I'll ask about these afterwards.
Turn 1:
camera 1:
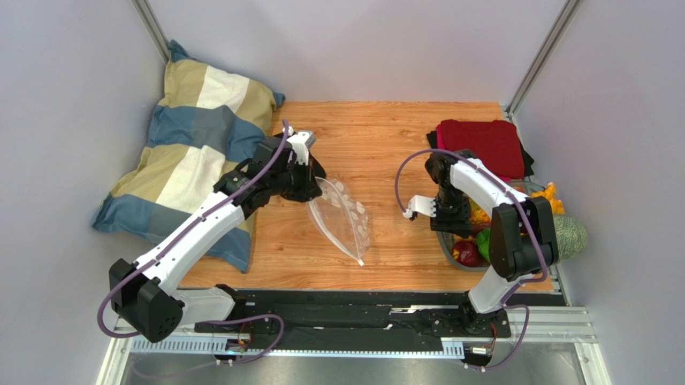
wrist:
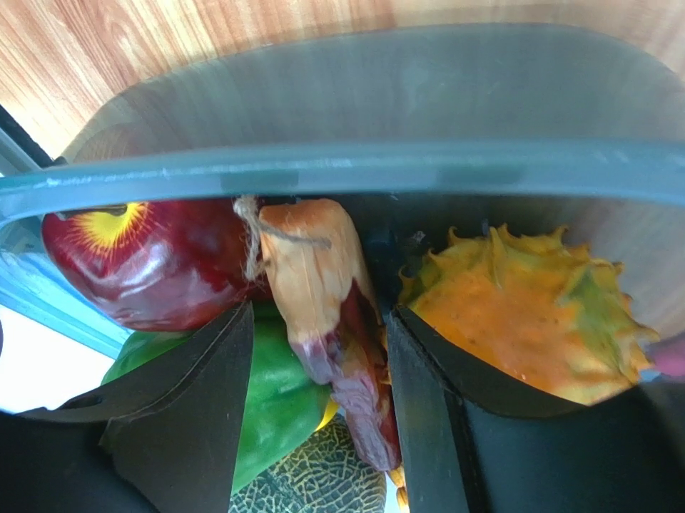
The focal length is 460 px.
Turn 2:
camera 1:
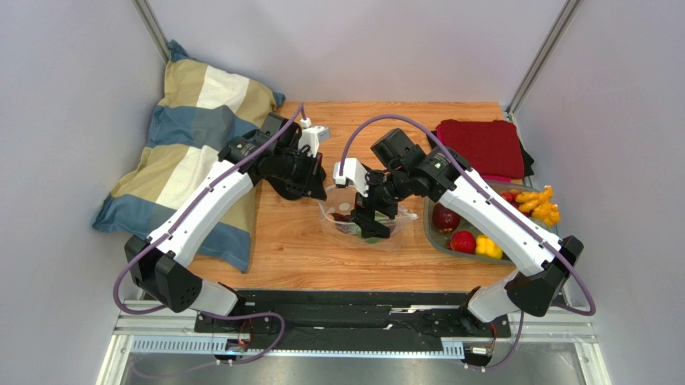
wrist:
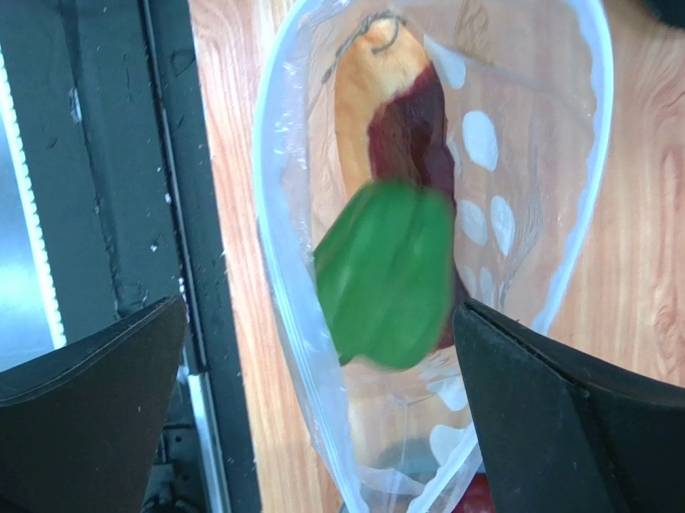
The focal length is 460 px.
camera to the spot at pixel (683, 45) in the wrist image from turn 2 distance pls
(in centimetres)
34.9 cm
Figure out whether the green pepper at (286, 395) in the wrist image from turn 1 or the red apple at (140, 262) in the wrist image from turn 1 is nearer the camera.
the red apple
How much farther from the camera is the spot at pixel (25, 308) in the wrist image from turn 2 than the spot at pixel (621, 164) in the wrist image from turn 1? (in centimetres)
33.2 cm
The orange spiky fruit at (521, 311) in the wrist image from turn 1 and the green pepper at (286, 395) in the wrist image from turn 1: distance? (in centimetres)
8.7 cm
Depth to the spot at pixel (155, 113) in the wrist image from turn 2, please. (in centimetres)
36.6 cm
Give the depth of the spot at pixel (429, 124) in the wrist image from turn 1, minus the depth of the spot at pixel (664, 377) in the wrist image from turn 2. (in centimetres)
-24.1 cm
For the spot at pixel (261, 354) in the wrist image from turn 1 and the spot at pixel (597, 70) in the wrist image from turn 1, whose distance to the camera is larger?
the spot at pixel (261, 354) in the wrist image from turn 1
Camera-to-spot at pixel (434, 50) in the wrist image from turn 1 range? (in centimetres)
13.9 cm
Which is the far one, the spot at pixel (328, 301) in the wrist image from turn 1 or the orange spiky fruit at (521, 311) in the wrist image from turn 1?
the orange spiky fruit at (521, 311) in the wrist image from turn 1
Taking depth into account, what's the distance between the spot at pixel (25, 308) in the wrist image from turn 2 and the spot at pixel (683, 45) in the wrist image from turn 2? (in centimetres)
57.6 cm
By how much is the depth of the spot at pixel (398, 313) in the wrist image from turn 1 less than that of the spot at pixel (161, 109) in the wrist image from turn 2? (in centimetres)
24.9 cm
